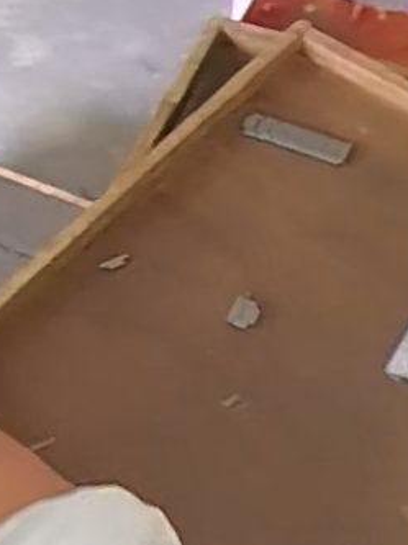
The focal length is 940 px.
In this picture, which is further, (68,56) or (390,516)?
(68,56)

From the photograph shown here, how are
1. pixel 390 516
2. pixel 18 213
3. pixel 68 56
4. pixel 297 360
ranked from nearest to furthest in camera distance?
pixel 390 516 < pixel 297 360 < pixel 18 213 < pixel 68 56

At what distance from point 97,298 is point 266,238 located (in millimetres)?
118

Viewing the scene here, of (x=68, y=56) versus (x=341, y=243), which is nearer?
(x=341, y=243)

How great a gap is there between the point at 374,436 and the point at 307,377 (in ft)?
0.169

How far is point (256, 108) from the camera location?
2.249 ft

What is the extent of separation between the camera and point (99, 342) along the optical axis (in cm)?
58.9

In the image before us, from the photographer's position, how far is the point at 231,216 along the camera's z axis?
24.92 inches

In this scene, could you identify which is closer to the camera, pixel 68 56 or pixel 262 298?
pixel 262 298

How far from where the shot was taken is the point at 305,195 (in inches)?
25.45

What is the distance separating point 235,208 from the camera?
2.087 feet

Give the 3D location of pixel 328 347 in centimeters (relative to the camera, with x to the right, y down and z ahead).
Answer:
(7.6, 4.5, 58.8)

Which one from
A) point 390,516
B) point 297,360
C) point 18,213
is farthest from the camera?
point 18,213

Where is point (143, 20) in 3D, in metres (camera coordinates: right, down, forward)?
(-0.094, -0.391, 1.430)

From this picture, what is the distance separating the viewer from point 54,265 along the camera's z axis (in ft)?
1.986

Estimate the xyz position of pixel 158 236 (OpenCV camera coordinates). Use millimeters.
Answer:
(-30, -24, 623)

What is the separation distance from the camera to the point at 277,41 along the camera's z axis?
2.313 ft

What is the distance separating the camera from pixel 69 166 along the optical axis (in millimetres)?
1299

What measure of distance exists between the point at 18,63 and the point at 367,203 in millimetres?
955

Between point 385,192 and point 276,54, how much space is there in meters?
0.138

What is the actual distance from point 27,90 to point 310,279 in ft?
3.009

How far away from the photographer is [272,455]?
551 millimetres

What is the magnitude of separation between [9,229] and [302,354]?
0.615 meters
